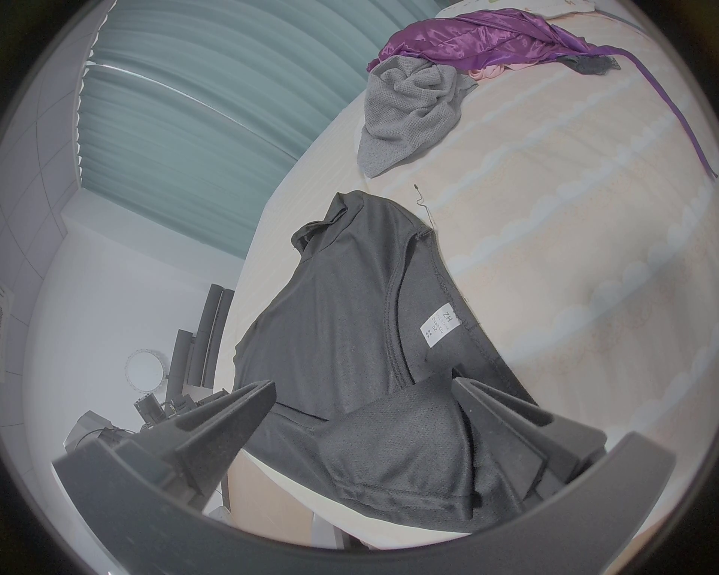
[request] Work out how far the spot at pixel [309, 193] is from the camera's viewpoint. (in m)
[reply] 0.527 m
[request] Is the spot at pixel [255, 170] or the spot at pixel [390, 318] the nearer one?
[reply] the spot at pixel [390, 318]
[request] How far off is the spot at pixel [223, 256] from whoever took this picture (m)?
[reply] 2.235 m
